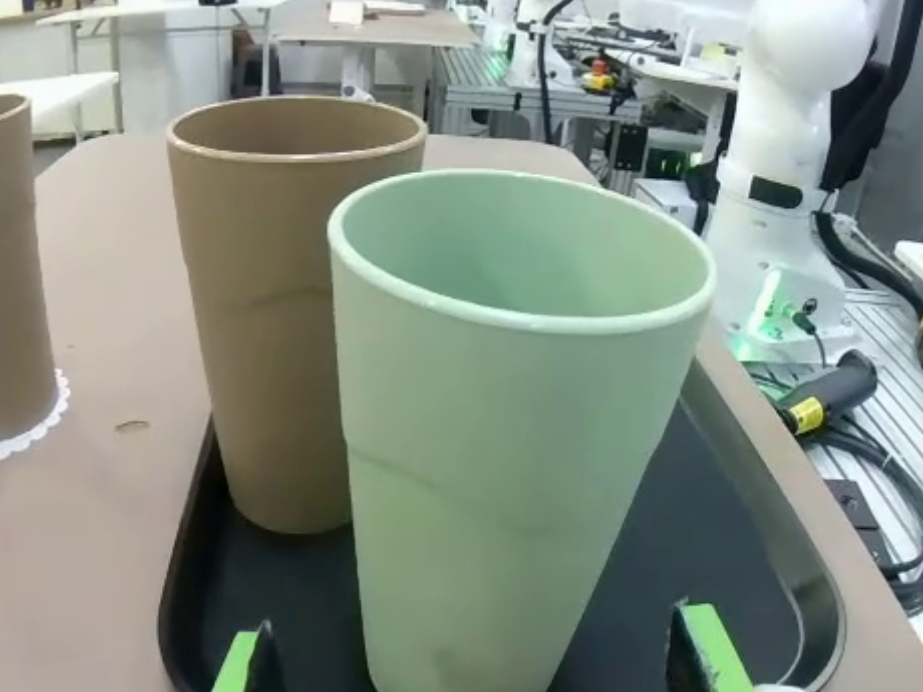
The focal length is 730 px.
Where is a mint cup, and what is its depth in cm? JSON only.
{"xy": [516, 438], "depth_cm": 13.7}
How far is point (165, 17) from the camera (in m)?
3.174
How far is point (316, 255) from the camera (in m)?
0.209
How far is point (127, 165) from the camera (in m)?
0.677
